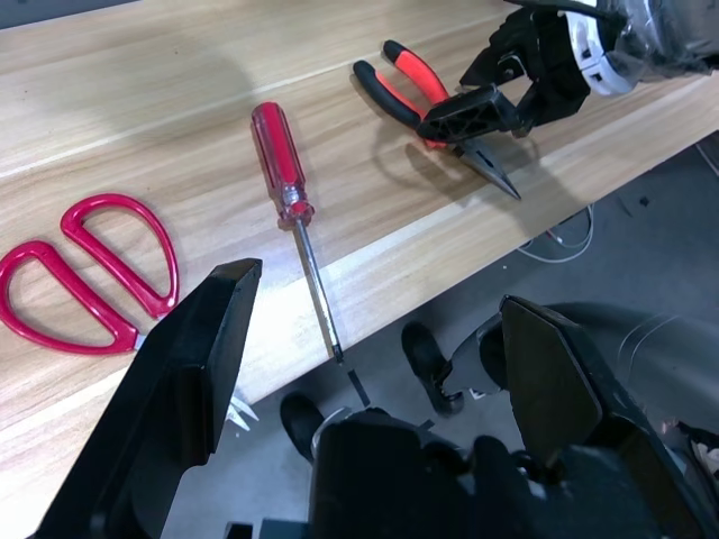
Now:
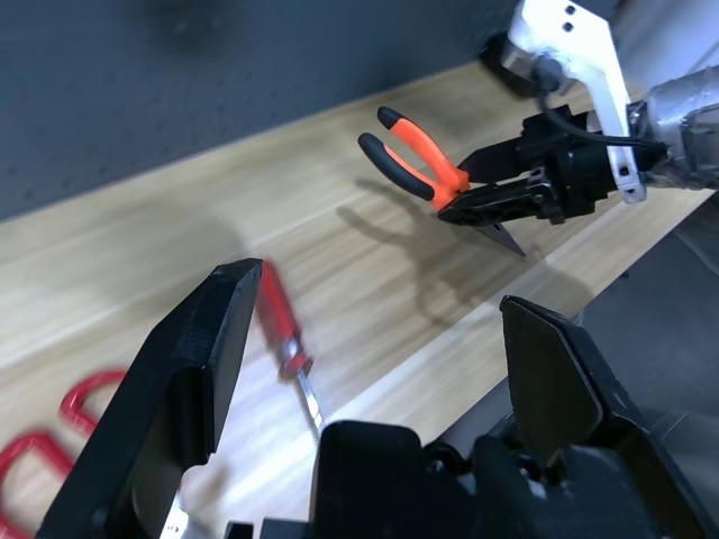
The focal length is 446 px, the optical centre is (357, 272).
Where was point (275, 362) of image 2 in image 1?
[277, 207]
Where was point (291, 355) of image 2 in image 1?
[293, 202]
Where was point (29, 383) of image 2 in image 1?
[31, 197]
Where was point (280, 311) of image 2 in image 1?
[286, 158]
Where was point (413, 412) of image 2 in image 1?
[409, 273]
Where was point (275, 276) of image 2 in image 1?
[284, 124]
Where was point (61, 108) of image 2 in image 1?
out of view
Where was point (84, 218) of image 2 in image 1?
[85, 37]
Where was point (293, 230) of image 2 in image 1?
[307, 81]
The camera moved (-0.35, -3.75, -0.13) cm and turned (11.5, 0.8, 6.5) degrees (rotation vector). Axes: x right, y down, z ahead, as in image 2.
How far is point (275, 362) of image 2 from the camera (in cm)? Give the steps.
In image 1: (277, 207)
Lens distortion: small
With the camera's turn undone = (277, 207) rotated by (-11.5, -0.8, -6.5) degrees = (269, 307)
Parallax in y = 307 - 362 = -55 px
Pixels from centre = 307 - 272 = 35 px
Depth = (focal length * move down - pixels from centre * move ahead) / parallax = (446 * (-3.75) - 35 * (-0.13)) / (-55) = (-1672.5 - (-4.55)) / (-55) = -1667.95 / (-55) = 30.3 cm
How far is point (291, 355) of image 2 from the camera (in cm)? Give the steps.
In image 1: (293, 202)
Lens distortion: small
With the camera's turn undone = (293, 202) rotated by (-11.5, -0.8, -6.5) degrees = (285, 300)
Parallax in y = 300 - 355 = -55 px
Pixels from centre = 300 - 272 = 28 px
Depth = (focal length * move down - pixels from centre * move ahead) / parallax = (446 * (-3.75) - 28 * (-0.13)) / (-55) = (-1672.5 - (-3.64)) / (-55) = -1668.86 / (-55) = 30.3 cm
